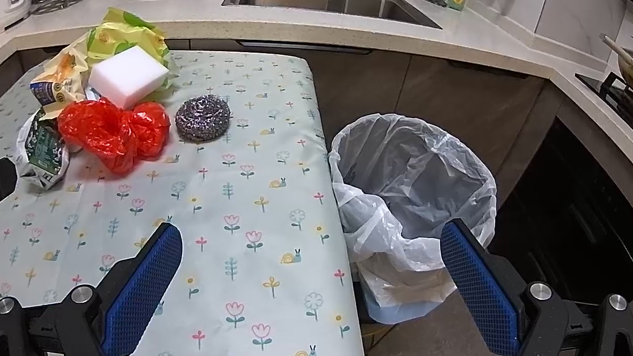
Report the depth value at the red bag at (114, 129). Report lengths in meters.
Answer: 0.309
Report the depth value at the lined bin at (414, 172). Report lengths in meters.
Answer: 0.535
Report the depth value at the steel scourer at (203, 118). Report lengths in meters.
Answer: 0.395
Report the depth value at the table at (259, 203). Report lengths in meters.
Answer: 0.335
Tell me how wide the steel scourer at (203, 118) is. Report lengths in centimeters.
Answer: 7.7
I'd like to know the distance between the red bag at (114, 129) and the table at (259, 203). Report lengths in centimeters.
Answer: 18.3
